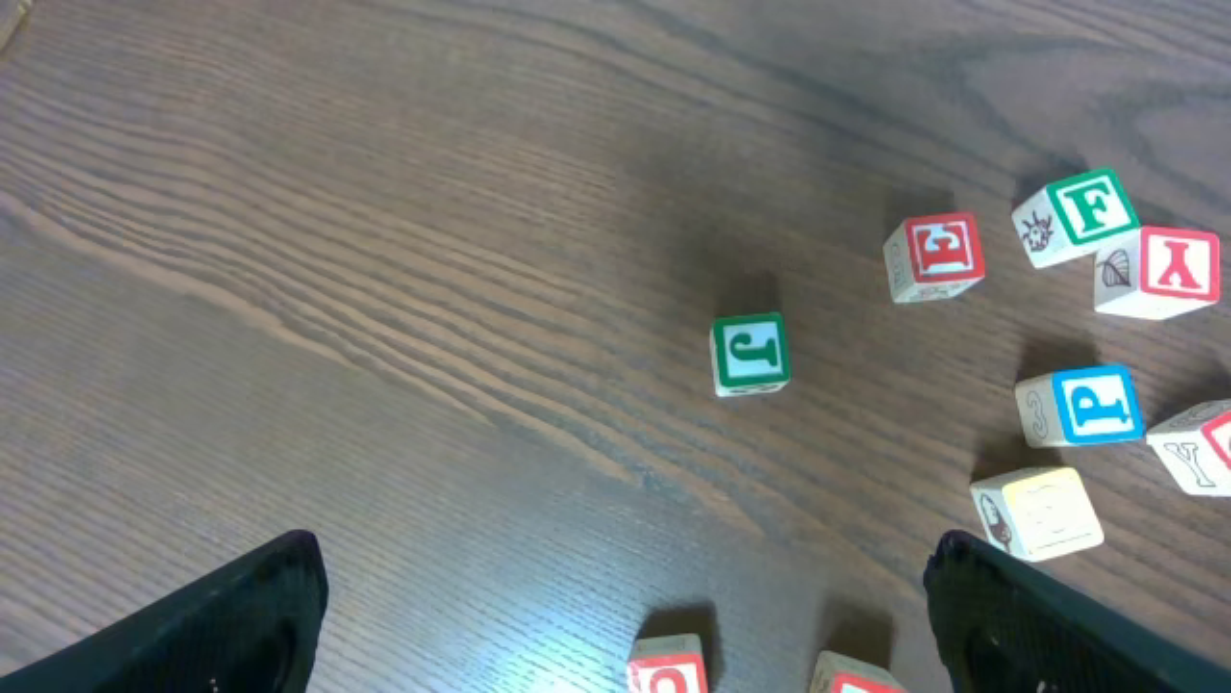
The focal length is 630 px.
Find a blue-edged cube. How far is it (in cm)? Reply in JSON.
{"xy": [1080, 410], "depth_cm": 24.7}
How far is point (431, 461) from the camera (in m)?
0.301
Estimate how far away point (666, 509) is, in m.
0.286
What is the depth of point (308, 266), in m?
0.328
